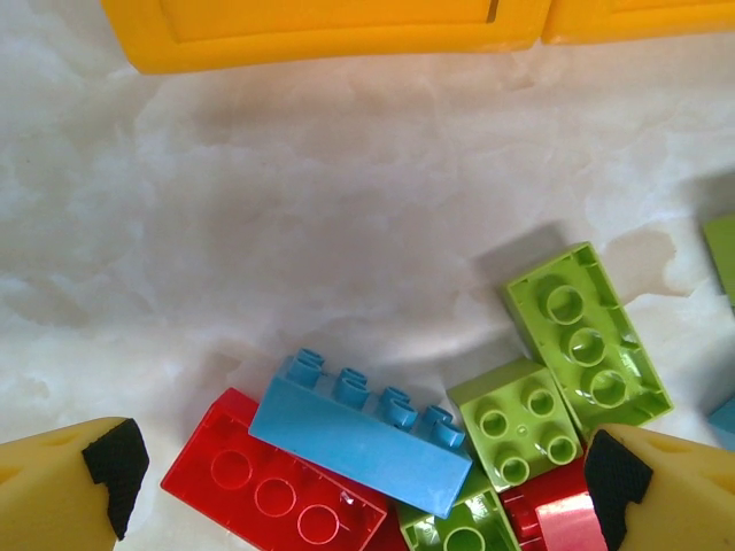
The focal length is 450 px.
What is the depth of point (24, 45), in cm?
15.7
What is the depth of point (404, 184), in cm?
16.0
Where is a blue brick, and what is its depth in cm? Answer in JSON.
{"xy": [358, 433], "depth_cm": 13.0}
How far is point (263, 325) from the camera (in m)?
0.160
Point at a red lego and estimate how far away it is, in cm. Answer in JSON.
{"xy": [549, 510], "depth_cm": 13.2}
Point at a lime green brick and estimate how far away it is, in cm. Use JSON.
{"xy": [519, 425], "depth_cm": 14.3}
